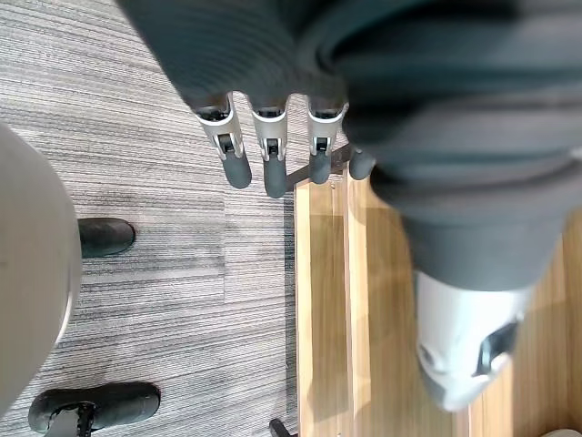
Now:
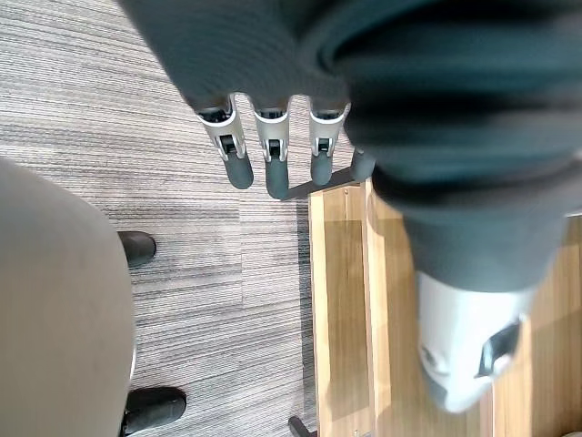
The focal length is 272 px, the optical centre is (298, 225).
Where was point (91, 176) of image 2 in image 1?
[71, 160]
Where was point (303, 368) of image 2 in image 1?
[286, 368]
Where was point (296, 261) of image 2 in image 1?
[282, 257]
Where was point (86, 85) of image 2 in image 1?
[72, 70]
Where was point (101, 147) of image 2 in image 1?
[83, 131]
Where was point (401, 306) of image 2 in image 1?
[382, 297]
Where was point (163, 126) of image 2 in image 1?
[148, 114]
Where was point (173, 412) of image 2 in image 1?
[145, 409]
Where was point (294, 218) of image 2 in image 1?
[280, 213]
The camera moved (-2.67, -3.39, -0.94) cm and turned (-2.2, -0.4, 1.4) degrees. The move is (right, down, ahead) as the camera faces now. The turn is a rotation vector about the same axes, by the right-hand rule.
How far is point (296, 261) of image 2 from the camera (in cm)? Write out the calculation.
In image 1: (282, 257)
Lens distortion: small
Corrected for the turn = (282, 257) rotated by (2.2, 0.4, -1.4) degrees = (285, 247)
Parallax in y = 247 − 261 = -14 px
Pixels from centre = 247 − 225 = 22 px
Depth = (focal length × move down − pixels from centre × move ahead) / parallax = (272 × (-3.39) − 22 × (-0.94)) / (-14) = (-922.08 − (-20.68)) / (-14) = -901.4 / (-14) = 64.4 cm
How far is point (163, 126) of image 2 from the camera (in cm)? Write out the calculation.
In image 1: (148, 114)
Lens distortion: small
Corrected for the turn = (148, 114) rotated by (2.2, 0.4, -1.4) degrees = (145, 106)
Parallax in y = 106 − 126 = -20 px
Pixels from centre = 106 − 225 = -119 px
Depth = (focal length × move down − pixels from centre × move ahead) / parallax = (272 × (-3.39) − (-119) × (-0.94)) / (-20) = (-922.08 − 111.86) / (-20) = -1033.94 / (-20) = 51.7 cm
